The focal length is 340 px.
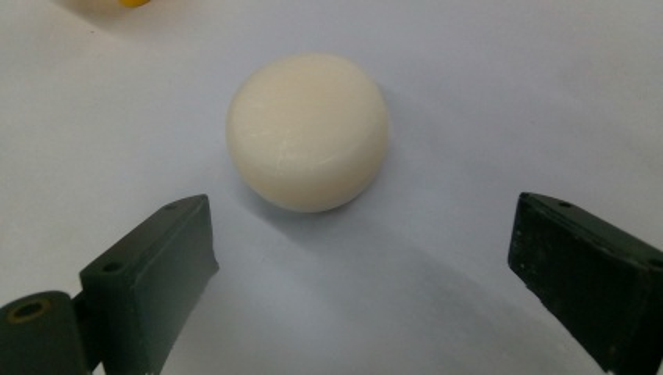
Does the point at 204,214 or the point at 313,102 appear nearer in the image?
the point at 204,214

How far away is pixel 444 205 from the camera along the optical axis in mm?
150

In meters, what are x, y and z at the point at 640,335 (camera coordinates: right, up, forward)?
(0.056, -0.027, 0.061)

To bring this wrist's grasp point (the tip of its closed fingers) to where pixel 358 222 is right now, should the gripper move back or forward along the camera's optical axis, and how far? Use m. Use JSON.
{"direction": "forward", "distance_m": 0.038}

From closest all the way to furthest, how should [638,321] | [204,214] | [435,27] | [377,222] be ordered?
[638,321] < [204,214] < [377,222] < [435,27]

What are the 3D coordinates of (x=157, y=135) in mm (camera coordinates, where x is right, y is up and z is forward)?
(-92, 28, 180)

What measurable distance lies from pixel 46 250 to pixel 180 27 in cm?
14.8

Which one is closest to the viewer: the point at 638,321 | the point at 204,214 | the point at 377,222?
the point at 638,321

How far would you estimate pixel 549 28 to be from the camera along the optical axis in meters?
0.184

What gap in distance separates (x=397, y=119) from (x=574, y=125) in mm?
83

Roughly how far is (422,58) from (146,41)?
0.555ft

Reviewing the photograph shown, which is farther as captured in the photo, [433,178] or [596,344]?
[433,178]

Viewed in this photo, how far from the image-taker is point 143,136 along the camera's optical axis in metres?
0.180

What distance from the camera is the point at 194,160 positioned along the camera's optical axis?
0.562ft

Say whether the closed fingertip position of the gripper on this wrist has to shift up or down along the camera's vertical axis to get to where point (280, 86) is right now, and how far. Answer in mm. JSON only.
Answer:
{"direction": "up", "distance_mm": 48}

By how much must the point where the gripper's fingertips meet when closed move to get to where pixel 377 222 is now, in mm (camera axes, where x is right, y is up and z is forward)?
(12, -9, 37)

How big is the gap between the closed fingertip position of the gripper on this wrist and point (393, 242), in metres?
0.041

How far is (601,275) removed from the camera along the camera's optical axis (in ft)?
0.218

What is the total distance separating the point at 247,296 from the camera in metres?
0.141

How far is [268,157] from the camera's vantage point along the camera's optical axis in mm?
127

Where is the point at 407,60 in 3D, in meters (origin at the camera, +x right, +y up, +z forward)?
(0.042, 0.069, 0.185)

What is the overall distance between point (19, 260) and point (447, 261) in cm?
19.3

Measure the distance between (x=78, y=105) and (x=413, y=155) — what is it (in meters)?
0.190

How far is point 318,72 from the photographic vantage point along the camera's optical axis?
0.140 m

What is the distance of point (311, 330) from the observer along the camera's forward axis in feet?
0.440

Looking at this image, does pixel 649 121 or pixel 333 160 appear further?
pixel 649 121

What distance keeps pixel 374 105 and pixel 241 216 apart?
3.04 inches
